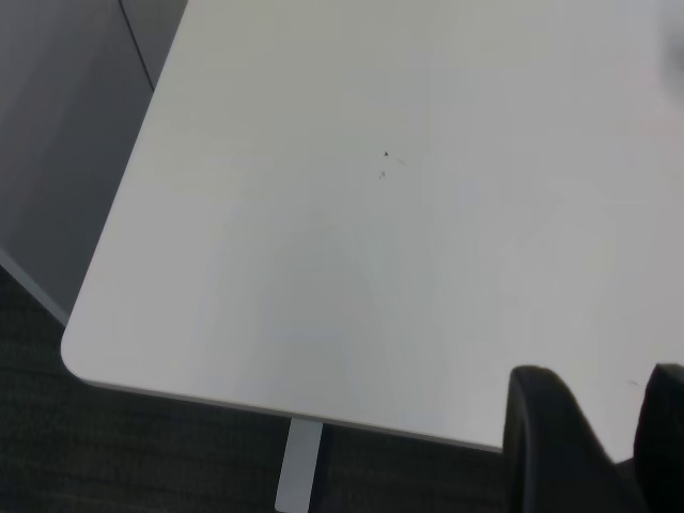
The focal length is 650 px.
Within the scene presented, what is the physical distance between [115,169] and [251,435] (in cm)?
51.8

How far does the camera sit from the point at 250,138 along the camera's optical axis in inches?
23.14

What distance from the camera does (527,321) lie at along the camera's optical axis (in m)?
0.50

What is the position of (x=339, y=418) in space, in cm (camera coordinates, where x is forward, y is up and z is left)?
(47.2, -11.1, 0.7)

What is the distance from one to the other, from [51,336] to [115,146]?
0.42m

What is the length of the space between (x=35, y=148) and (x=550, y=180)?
2.197 ft

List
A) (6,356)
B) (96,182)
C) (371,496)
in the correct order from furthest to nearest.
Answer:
(6,356)
(371,496)
(96,182)

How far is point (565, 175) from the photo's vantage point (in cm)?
56.1

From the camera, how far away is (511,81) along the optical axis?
60.9 cm

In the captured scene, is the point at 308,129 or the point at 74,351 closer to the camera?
the point at 74,351

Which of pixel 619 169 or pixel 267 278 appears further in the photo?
pixel 619 169

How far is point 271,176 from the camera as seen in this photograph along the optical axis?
56.9 centimetres

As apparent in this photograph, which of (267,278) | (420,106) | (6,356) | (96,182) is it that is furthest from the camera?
(6,356)

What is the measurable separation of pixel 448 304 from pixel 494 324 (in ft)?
0.12

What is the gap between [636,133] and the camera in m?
0.58

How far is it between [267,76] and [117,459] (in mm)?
822

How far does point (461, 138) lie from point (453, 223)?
0.09 meters

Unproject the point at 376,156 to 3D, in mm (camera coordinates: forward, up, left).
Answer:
(575, 95, -24)

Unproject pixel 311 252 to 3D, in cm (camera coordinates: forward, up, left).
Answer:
(53.4, 1.0, 3.1)

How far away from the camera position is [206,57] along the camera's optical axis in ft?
2.08

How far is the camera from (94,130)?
39.96 inches

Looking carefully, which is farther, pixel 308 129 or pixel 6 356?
pixel 6 356

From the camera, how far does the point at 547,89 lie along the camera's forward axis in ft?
1.98
